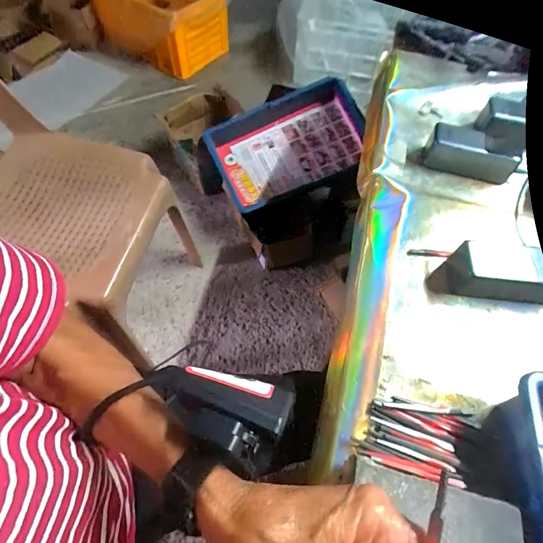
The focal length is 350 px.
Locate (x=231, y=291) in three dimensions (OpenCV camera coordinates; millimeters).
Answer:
(-117, 57, 1031)

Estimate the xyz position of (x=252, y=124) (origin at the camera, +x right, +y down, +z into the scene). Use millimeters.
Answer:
(-57, -442, 1067)

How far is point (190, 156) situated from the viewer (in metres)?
1.033

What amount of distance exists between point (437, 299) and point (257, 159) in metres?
0.712

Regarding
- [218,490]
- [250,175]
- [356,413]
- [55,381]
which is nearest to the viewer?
[218,490]

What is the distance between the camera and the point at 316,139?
1019 mm

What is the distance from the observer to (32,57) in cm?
141.1

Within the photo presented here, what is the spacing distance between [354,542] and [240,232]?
933 mm

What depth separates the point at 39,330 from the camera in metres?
0.241

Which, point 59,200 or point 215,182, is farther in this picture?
point 215,182

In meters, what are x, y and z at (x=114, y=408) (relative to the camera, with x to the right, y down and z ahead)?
(-0.100, 0.088, 0.227)

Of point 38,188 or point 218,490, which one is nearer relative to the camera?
point 218,490

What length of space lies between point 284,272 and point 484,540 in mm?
812

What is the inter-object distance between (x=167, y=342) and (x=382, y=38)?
130.4 centimetres

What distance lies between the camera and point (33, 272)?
9.35 inches

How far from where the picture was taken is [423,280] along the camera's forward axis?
1.444 feet

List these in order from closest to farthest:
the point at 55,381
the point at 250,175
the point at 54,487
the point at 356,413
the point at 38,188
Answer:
1. the point at 54,487
2. the point at 55,381
3. the point at 356,413
4. the point at 38,188
5. the point at 250,175

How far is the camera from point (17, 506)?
7.32 inches

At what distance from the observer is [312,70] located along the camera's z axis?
1.394 metres

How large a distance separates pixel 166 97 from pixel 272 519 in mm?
1451

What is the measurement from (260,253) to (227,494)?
0.859 meters

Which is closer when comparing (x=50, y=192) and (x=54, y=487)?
(x=54, y=487)

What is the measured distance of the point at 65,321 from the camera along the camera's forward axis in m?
0.266
